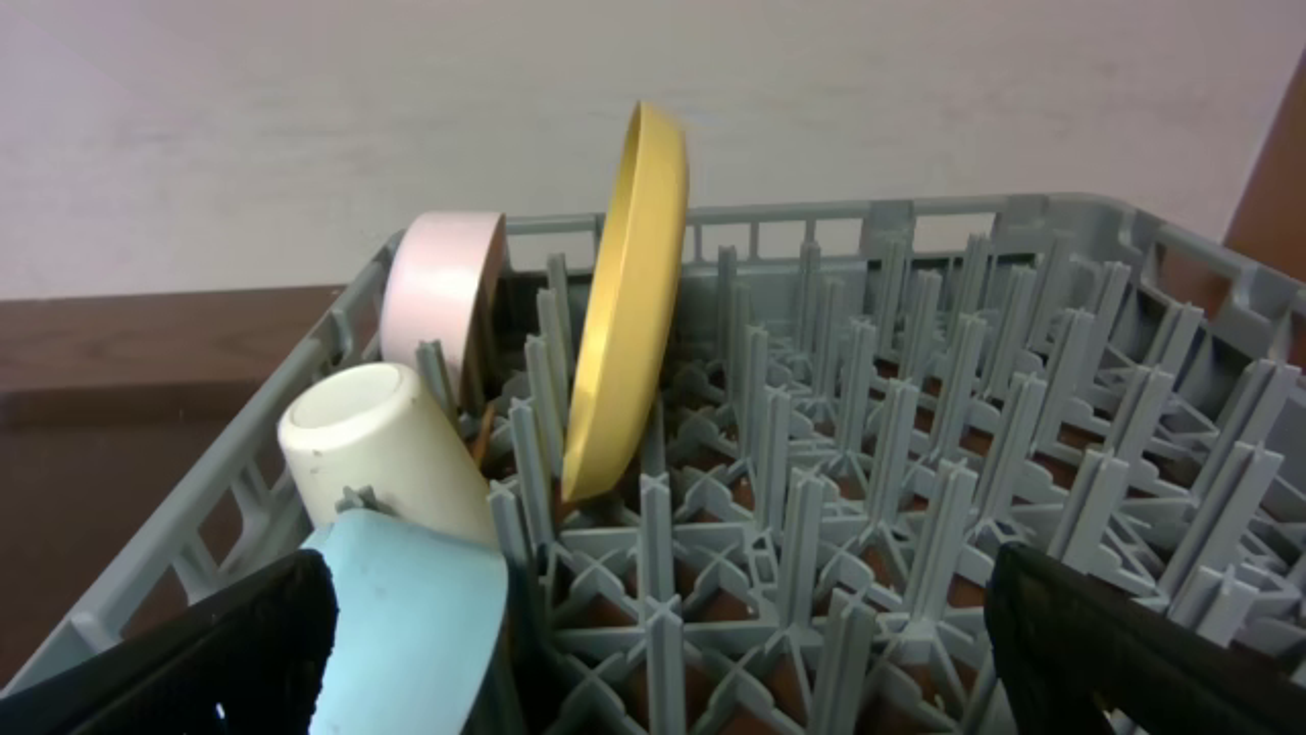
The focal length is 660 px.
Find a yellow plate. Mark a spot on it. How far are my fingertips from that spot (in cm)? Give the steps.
Where the fingertips would meet: pixel (645, 607), depth ≈ 9.5 cm
Yellow plate: pixel (637, 268), depth ≈ 22.2 cm
Forward = object depth - fingertip depth = 22.2 - 9.5 = 12.7 cm
Right of the fingertips ≈ -0.3 cm
Down from the fingertips ≈ -6.7 cm
Straight-line distance = √(forward² + right² + down²) = √(12.7² + (-0.3)² + (-6.7)²) = 14.4 cm
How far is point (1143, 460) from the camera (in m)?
0.330
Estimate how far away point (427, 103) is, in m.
0.550
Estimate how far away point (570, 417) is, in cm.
38.3
